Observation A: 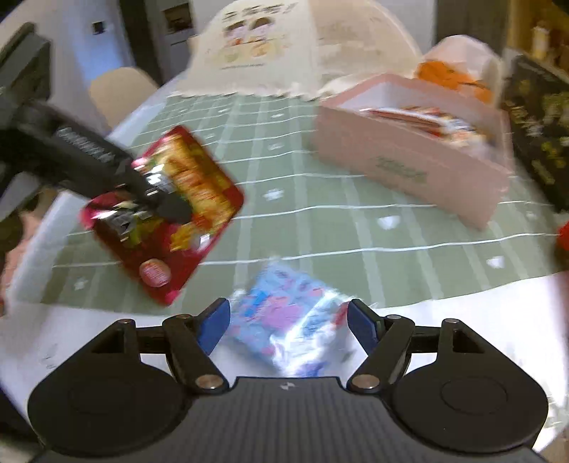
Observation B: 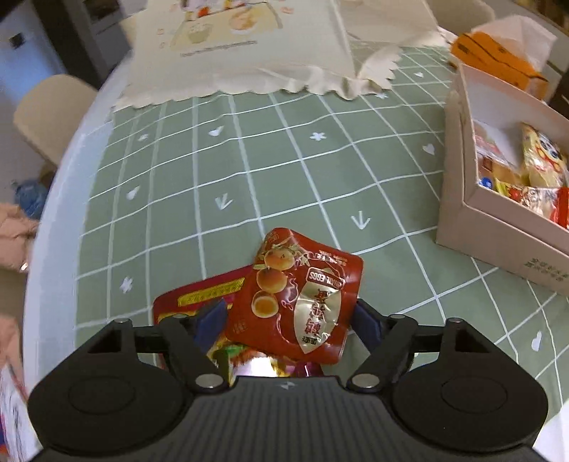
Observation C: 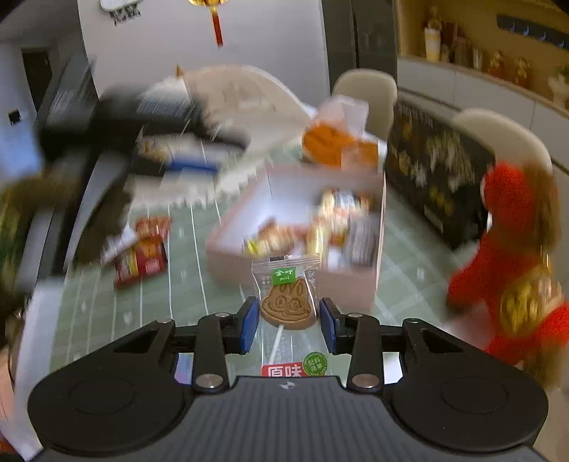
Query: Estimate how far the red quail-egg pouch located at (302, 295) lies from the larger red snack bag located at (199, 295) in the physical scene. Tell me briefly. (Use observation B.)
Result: Looks like 71mm.
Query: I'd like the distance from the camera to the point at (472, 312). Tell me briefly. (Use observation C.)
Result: Around 254mm.
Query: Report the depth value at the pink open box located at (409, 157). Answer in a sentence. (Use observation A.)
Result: It's 215mm away.
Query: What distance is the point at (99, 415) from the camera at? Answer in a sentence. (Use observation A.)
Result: The camera is 35mm from the point at (99, 415).
